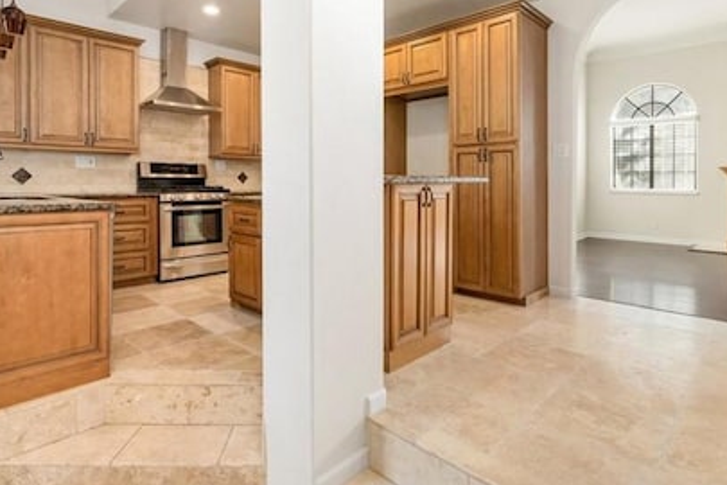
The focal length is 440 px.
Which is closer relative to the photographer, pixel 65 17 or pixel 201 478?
pixel 201 478

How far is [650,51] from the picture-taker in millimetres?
7458

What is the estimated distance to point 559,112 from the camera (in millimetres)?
3805

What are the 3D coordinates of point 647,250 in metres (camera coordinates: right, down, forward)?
(4.11, 0.07, 6.90)

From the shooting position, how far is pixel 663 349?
8.96ft

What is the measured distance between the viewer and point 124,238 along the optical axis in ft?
12.9

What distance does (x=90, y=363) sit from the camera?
207 cm

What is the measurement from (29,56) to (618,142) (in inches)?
342

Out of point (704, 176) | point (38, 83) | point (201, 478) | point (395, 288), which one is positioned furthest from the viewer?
point (704, 176)

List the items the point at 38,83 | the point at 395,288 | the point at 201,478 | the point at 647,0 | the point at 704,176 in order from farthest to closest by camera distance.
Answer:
the point at 704,176 → the point at 647,0 → the point at 38,83 → the point at 395,288 → the point at 201,478

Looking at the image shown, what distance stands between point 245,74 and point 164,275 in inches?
97.7

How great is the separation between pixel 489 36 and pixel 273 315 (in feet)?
9.58

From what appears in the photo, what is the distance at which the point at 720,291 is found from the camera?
4304 mm

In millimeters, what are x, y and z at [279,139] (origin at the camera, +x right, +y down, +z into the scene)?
(-327, -396, 1626)

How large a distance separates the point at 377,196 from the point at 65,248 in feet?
4.82

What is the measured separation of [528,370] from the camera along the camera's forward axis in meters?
2.38

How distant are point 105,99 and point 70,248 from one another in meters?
2.51

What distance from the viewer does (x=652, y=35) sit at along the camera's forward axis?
22.6 ft

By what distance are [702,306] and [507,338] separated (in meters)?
2.00

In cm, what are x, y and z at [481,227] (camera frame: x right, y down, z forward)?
(95, -15, 376)

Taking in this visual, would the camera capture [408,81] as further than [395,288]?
Yes

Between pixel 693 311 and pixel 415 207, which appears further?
pixel 693 311

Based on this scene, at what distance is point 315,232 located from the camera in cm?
155
